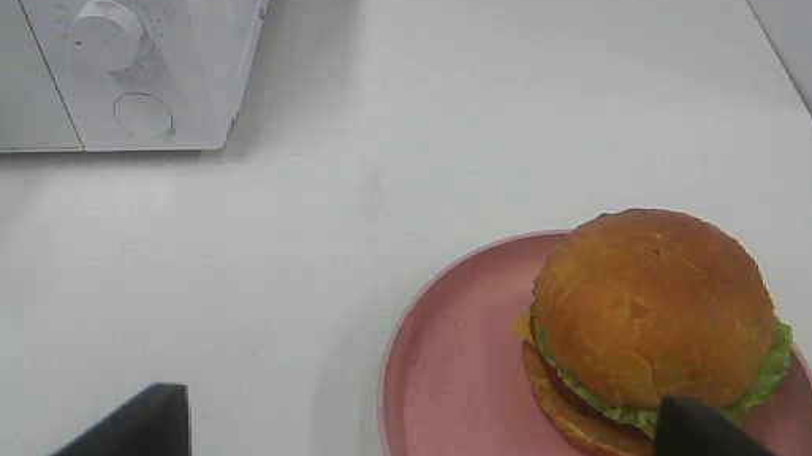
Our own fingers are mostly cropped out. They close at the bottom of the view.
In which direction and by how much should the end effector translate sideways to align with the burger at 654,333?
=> right by 9.5 cm
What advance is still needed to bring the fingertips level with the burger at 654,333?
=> about 18.3 cm
